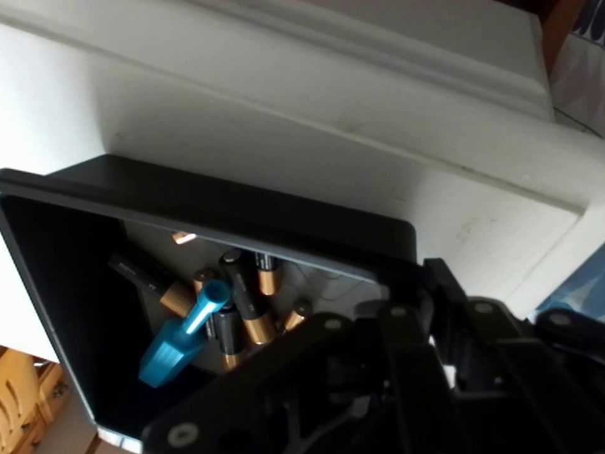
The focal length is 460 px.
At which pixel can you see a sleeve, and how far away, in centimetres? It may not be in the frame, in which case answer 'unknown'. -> unknown
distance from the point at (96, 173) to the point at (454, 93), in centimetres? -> 14.5
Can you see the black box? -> Yes.
